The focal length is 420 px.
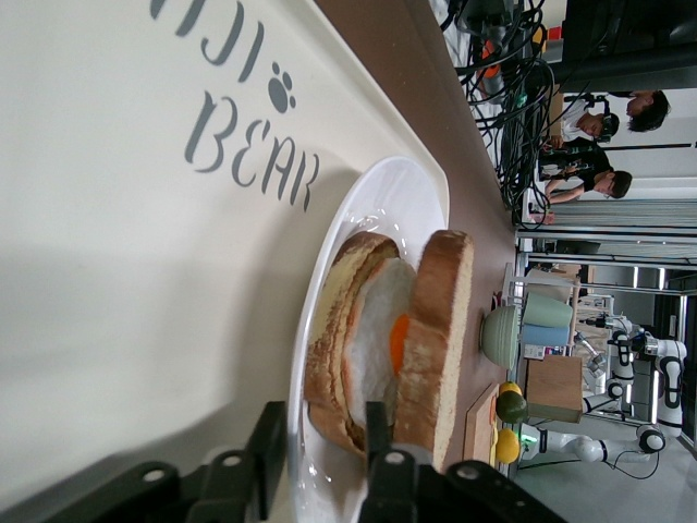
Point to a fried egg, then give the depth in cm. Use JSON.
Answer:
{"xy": [376, 337], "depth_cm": 20.1}

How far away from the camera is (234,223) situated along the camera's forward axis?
0.515 feet

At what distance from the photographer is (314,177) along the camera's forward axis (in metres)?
0.205

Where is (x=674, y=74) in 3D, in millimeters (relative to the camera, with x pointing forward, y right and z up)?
(765, 589, 350)

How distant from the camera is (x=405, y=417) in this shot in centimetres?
18.0

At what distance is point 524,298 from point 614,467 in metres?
1.819

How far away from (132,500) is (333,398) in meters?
0.094

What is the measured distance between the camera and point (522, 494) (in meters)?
0.100

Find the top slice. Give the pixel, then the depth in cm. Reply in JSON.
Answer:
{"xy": [438, 328], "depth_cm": 17.7}

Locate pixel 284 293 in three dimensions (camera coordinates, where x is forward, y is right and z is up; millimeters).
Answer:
(188, -30, -12)

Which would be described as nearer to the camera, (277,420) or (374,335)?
(277,420)

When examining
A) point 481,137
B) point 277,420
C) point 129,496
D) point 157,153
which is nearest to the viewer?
point 129,496

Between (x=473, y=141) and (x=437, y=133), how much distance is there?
0.195 meters

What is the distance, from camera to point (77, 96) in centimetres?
10.3

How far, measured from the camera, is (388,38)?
284 millimetres

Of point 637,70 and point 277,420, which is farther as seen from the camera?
point 637,70

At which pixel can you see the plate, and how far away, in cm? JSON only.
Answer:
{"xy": [380, 196], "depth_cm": 22.2}

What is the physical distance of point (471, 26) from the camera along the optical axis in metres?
0.492

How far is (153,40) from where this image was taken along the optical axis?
12.1 centimetres

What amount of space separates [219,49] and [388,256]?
12.3 centimetres
